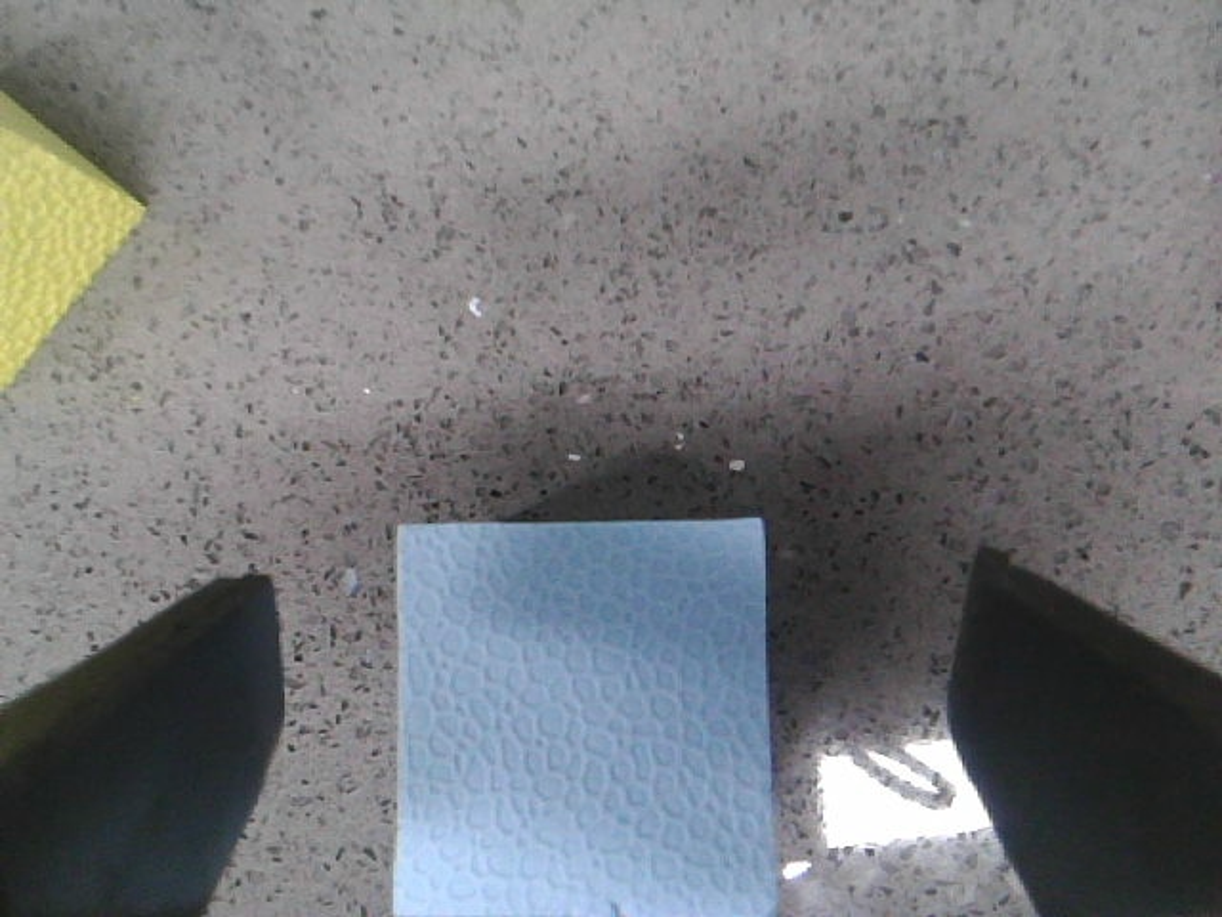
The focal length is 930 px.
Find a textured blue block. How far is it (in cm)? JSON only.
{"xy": [587, 765], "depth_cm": 14.4}
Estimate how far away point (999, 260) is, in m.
0.206
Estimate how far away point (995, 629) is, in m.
0.091
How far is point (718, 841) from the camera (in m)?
0.140
